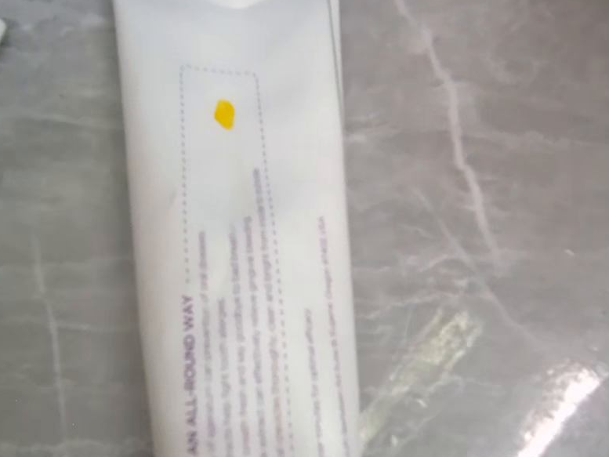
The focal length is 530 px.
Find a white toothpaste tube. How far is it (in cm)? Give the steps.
Location: (241, 241)
Edges: (145, 370), (356, 358)
Size in the image = √((356 − 145)² + (370 − 358)²) = 211 px
True size ≈ 3.8 cm
Depth = focal length × true size / size in the image = 530 × 3.8 / 211 = 9.5 cm
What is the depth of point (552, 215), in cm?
11.5
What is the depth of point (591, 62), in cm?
12.2
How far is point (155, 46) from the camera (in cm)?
10.7
